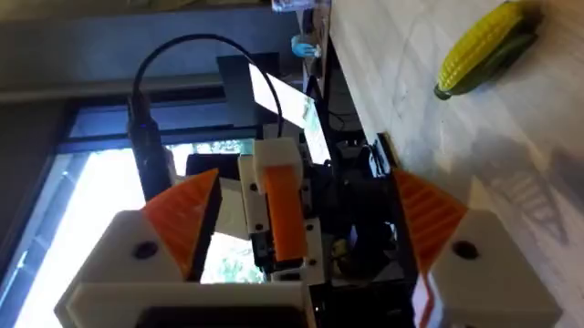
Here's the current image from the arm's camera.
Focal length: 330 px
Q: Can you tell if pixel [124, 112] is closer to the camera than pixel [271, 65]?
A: No
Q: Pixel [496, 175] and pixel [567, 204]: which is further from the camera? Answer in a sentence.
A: Measured from the camera, the farther of pixel [496, 175] and pixel [567, 204] is pixel [496, 175].
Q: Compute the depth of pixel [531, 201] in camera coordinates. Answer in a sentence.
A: Pixel [531, 201] sits 224 mm from the camera.
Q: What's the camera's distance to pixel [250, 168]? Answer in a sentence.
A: Looking through the camera, pixel [250, 168] is about 278 mm away.
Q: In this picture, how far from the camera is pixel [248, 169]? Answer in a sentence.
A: Along the camera's viewing axis, pixel [248, 169] is 279 mm out.
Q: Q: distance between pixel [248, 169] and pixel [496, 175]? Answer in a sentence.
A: The real-world distance between pixel [248, 169] and pixel [496, 175] is approximately 195 mm.
